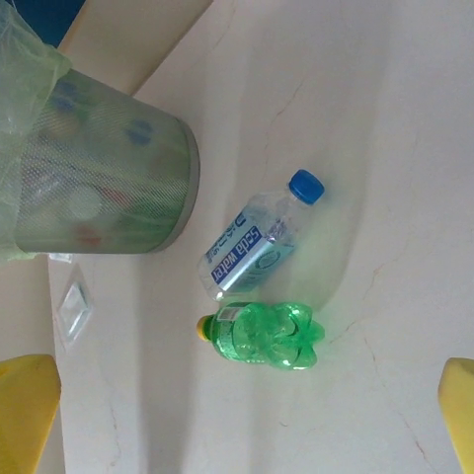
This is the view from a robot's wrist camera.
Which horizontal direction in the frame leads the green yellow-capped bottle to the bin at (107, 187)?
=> left
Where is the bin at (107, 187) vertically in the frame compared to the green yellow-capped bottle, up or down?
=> up
